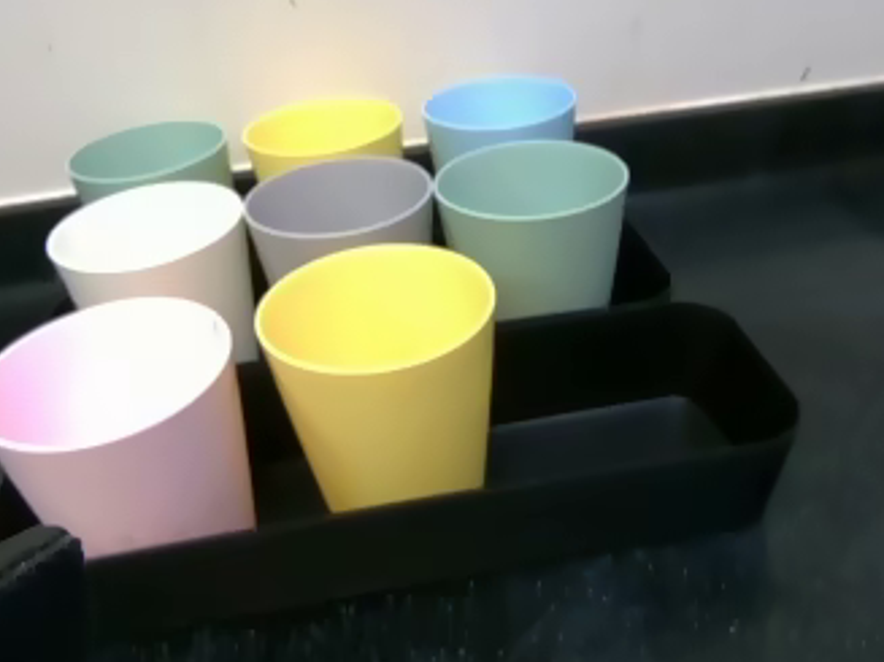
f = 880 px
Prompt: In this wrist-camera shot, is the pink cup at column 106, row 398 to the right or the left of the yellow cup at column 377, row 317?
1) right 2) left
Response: 2

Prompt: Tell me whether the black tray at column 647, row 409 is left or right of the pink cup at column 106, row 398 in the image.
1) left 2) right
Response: 2

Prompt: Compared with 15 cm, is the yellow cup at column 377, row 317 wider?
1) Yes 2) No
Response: 2

